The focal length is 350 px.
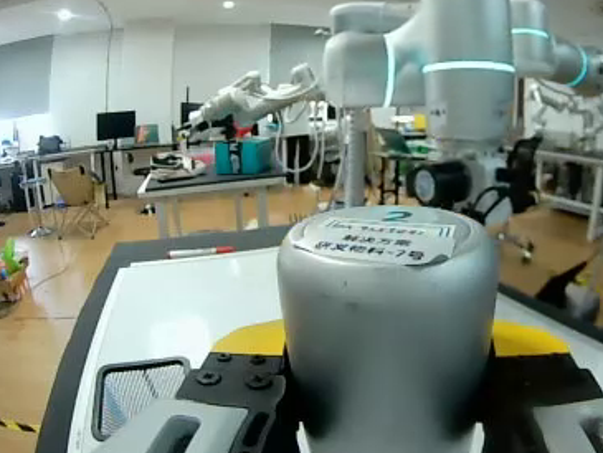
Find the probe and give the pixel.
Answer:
(387, 324)

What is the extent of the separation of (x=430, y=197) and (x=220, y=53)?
16.586 ft

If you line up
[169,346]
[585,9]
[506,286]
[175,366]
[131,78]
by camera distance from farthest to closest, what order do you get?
[131,78] → [585,9] → [506,286] → [169,346] → [175,366]

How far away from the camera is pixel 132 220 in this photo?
3.70 metres

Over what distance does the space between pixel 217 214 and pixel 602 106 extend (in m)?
3.97

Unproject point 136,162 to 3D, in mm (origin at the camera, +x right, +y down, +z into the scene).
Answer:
(-2365, -769, 4481)

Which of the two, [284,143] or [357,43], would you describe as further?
[284,143]

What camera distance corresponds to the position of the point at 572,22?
10.104 ft

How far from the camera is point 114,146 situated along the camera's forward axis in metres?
4.16

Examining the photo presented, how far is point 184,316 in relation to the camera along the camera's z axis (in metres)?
0.49

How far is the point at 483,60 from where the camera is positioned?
268 mm

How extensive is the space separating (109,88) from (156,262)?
481.6cm

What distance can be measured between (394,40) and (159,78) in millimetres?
4889

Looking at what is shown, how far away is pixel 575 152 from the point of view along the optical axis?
2.41 metres

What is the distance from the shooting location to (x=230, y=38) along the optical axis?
453.7 centimetres

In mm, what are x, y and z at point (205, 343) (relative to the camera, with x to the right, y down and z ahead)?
(-130, 151, 427)

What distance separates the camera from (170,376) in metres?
0.36

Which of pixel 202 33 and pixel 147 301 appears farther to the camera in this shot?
pixel 202 33
